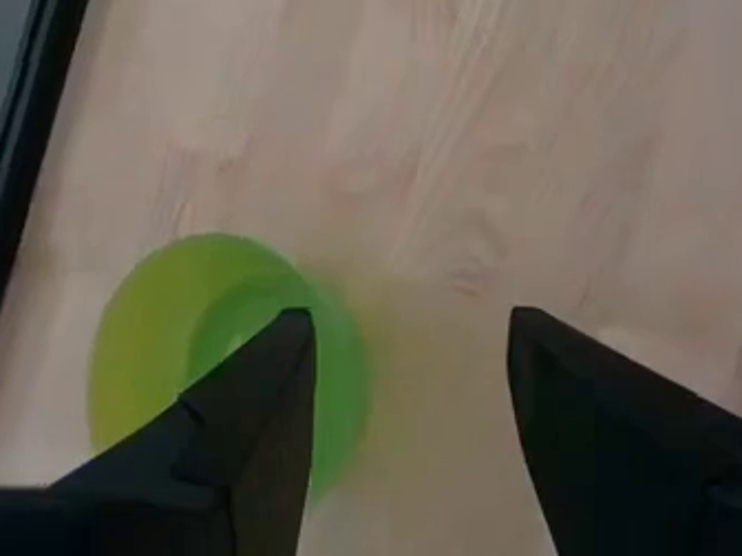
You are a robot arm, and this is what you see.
Measured along the approach axis, the fingertips are short of the green bowl at pixel (210, 287) by 18.7 cm.
The lateral offset of the green bowl at pixel (210, 287) from the gripper fingertips is 7.2 cm to the left.
